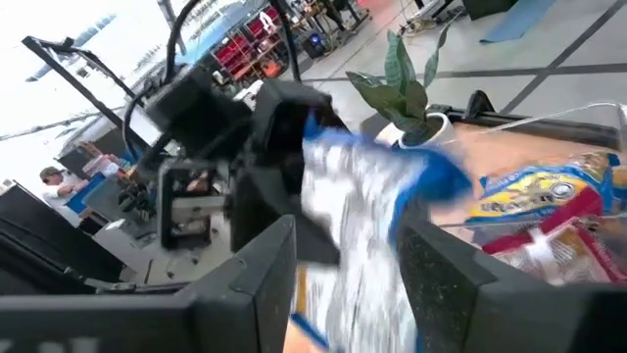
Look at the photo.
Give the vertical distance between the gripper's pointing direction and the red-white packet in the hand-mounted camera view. 9 centimeters down.
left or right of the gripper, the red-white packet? Right.
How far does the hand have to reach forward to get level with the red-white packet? ~11 centimeters.
